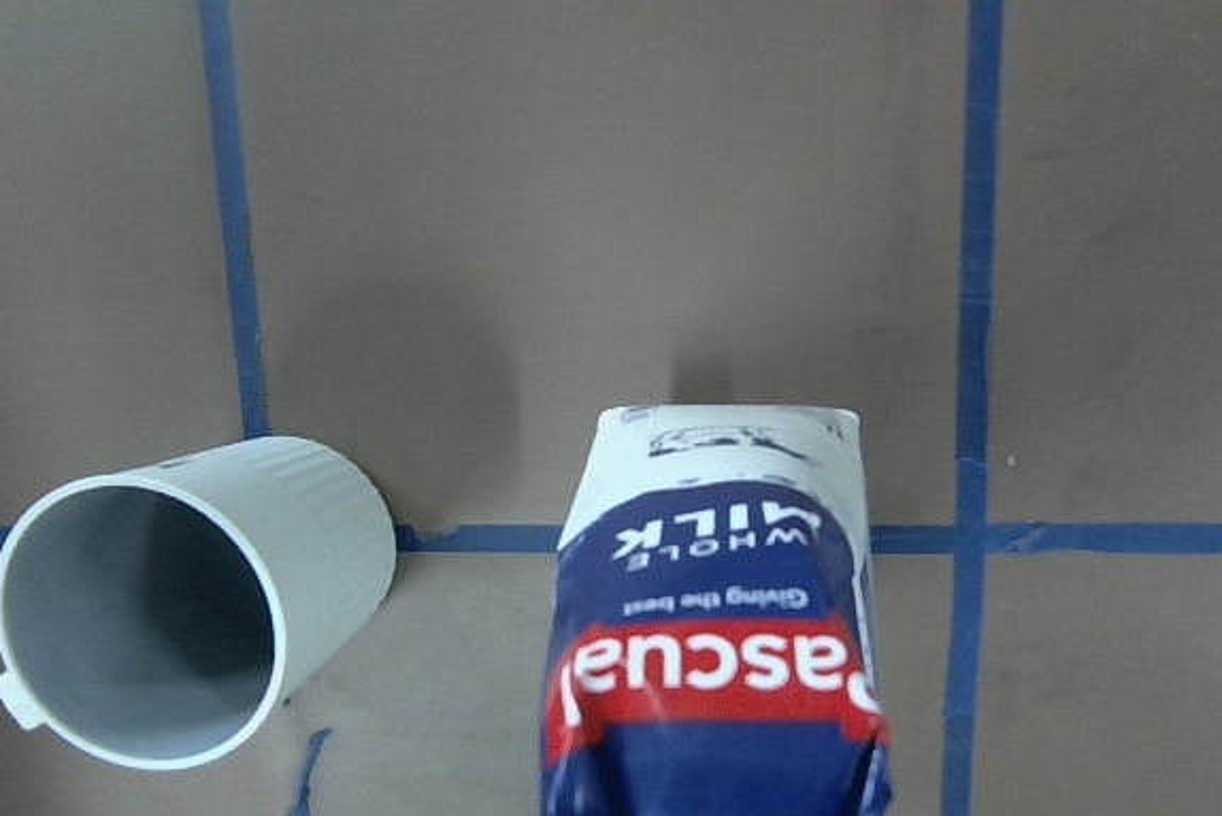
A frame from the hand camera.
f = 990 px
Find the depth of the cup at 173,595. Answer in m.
0.336 m
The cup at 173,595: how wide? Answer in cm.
8.0 cm
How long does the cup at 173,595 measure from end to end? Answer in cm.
11.5 cm
